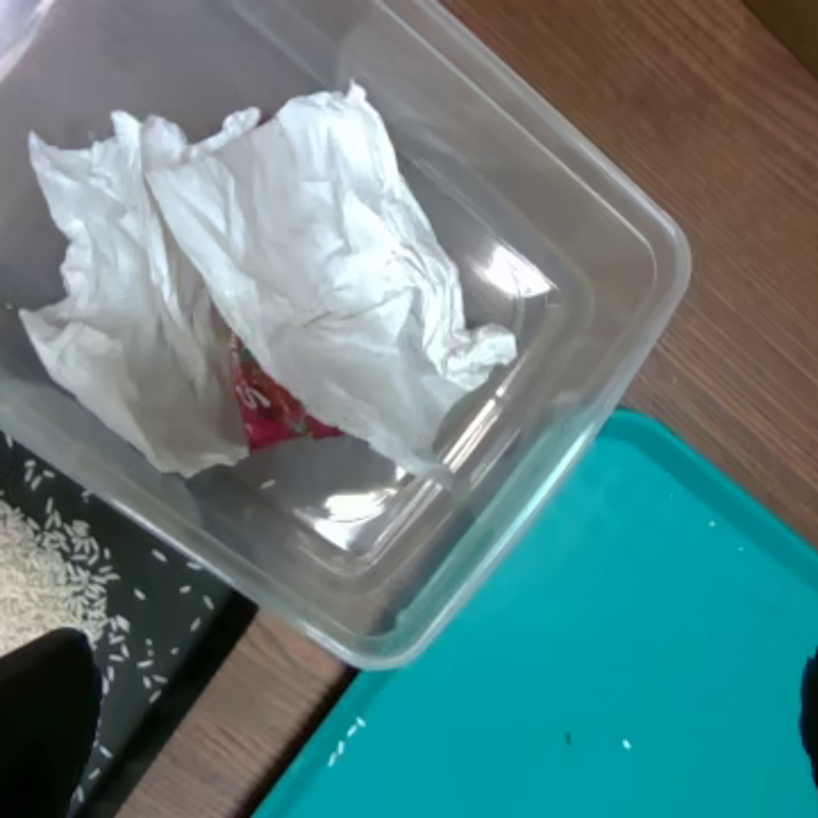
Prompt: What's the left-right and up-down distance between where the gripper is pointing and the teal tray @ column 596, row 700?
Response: 68 mm to the right, 215 mm down

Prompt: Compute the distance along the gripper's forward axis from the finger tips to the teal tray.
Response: Approximately 192 mm

